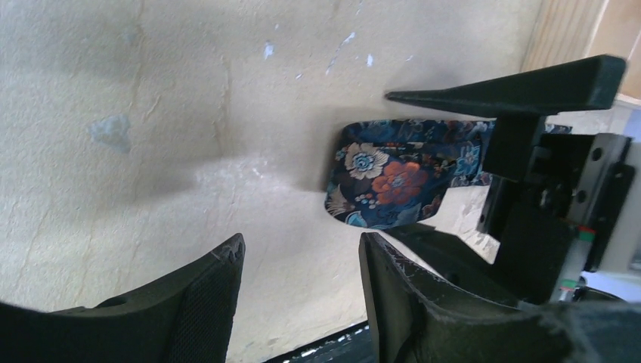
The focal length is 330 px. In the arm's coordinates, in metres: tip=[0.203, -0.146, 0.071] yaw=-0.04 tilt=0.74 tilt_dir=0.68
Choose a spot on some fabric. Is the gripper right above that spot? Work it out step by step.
Fabric: pixel (406, 159)
Spot straight below the gripper: (253, 194)
Error right in the image ≈ 0.071 m
Error up in the image ≈ 0.024 m
Image right, in the arm's axes = (cos(yaw), sin(yaw)) = (cos(-0.04), sin(-0.04)) = (0.999, -0.040)
Image up, in the arm's axes = (-sin(yaw), cos(yaw)) = (0.040, 0.999)
Move = error right × image right + error up × image up = 0.071 × (0.999, -0.040) + 0.024 × (0.040, 0.999) = (0.072, 0.021) m
Goal = tip + move = (0.203, -0.146) + (0.072, 0.021) = (0.275, -0.125) m
Distance to move = √(0.072² + 0.021²) = 0.075 m
Lined up (within 0.02 m)? 0.075 ≥ 0.02, so no
